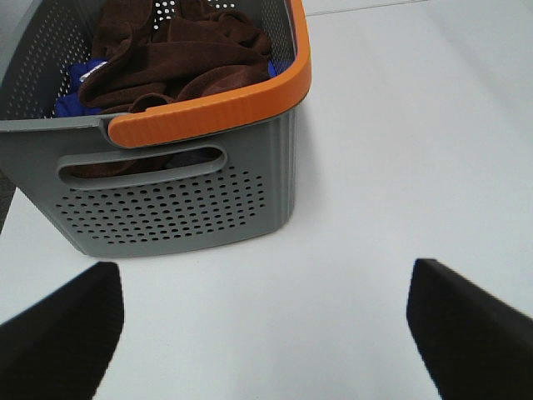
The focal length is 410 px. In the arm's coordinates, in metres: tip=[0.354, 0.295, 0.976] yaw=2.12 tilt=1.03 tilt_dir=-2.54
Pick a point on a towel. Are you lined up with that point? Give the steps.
Towel: pixel (180, 53)
Where the gripper would land if lowered vertically: below the image
Offset right in the image ≈ -0.096 m
Offset up in the image ≈ 0.319 m
Image right, in the arm's axes = (cos(yaw), sin(yaw)) = (cos(2.12), sin(2.12)) = (-0.522, 0.853)
Image up, in the arm's axes = (-sin(yaw), cos(yaw)) = (-0.853, -0.522)
Move = offset right × image right + offset up × image up = -0.096 × (-0.522, 0.853) + 0.319 × (-0.853, -0.522) = (-0.222, -0.248) m
Target = tip + move = (0.354, 0.295) + (-0.222, -0.248) = (0.132, 0.047) m
Distance to move = √((-0.222)² + (-0.248)²) = 0.333 m
Lined up (within 0.02 m)? 0.333 ≥ 0.02, so no
